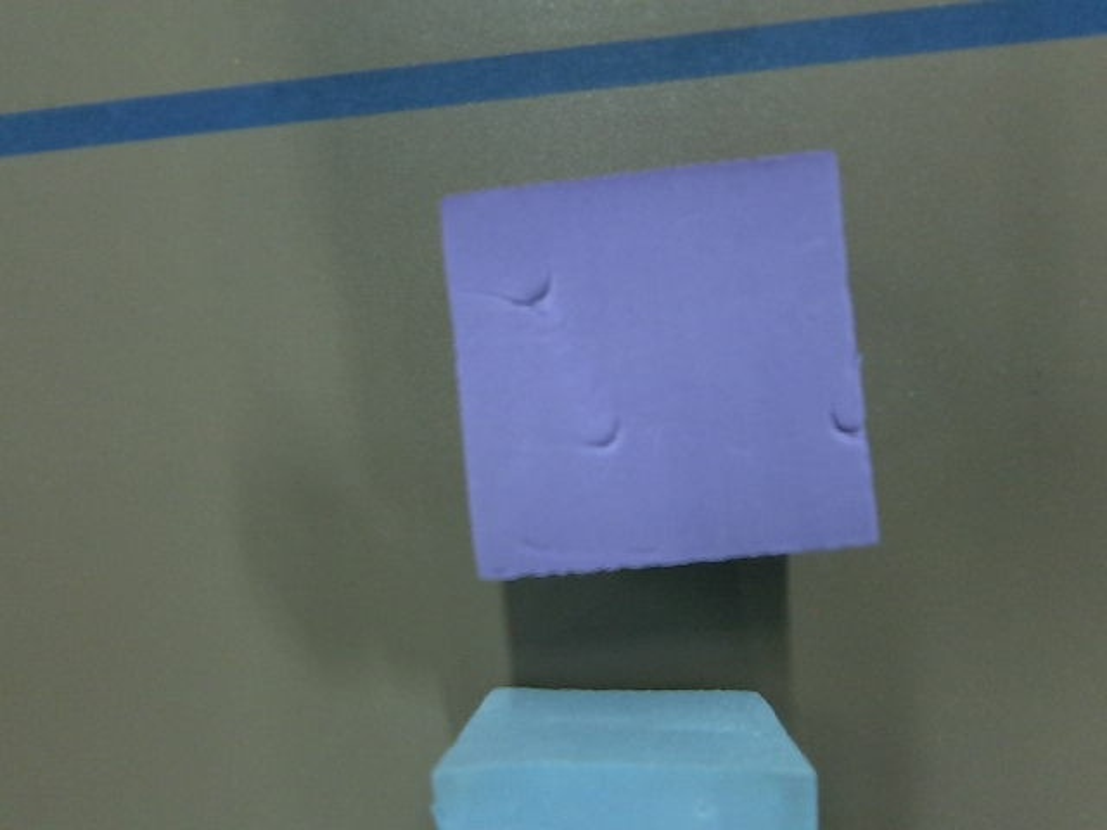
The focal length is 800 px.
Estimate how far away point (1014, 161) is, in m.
0.176
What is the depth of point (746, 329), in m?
0.119
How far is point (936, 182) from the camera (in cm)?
17.7
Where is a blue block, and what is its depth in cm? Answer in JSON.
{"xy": [623, 761], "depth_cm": 13.0}
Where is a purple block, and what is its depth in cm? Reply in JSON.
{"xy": [656, 383], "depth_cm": 12.0}
